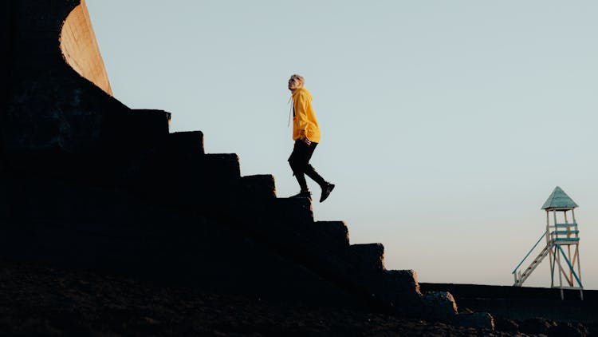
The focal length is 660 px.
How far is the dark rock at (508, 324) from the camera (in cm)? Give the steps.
Opposite edges: (494, 324), (519, 327)
True span ≈ 36.9 cm
Apparent span = √((519 - 494)² + (327 - 324)²) = 25 px
Depth = focal length × true span / apparent span = 660 × 36.9 / 25 = 974.2 cm
